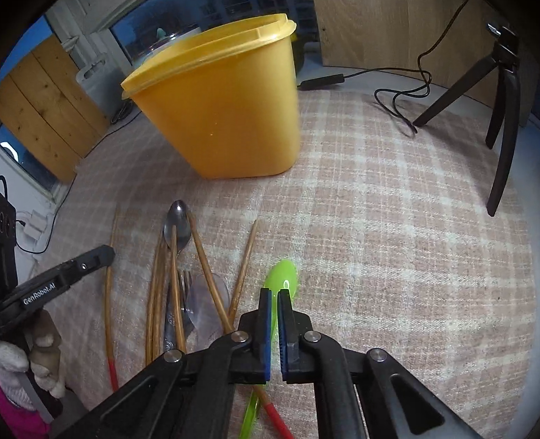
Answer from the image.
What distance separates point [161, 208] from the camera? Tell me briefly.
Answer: Depth: 23.1 centimeters.
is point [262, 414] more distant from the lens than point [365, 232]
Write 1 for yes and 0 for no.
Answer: 0
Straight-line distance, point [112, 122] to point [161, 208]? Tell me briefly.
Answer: The distance is about 52.6 centimeters.
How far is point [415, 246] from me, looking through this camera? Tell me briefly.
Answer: It's 14.8 centimeters away.
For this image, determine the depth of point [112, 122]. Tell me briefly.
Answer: 48.0 centimeters.
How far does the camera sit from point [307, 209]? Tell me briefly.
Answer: Around 18.8 centimeters.
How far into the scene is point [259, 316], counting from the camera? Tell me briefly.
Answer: 8.7 centimeters from the camera.
